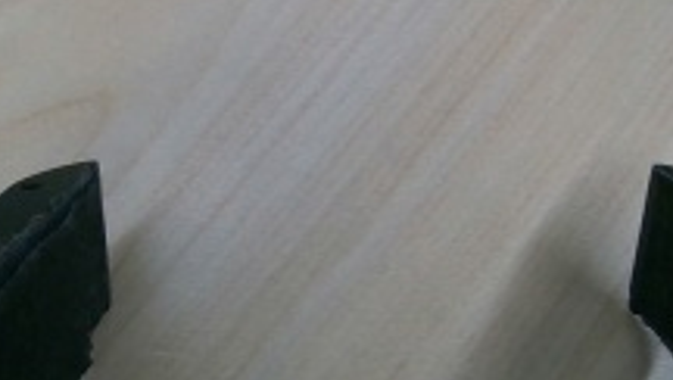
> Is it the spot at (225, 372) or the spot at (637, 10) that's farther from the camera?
the spot at (637, 10)
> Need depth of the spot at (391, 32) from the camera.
around 12.2 centimetres
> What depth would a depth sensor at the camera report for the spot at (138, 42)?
around 11.9 centimetres
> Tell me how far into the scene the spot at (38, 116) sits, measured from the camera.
around 11.3 centimetres
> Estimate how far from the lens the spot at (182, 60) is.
around 11.8 centimetres
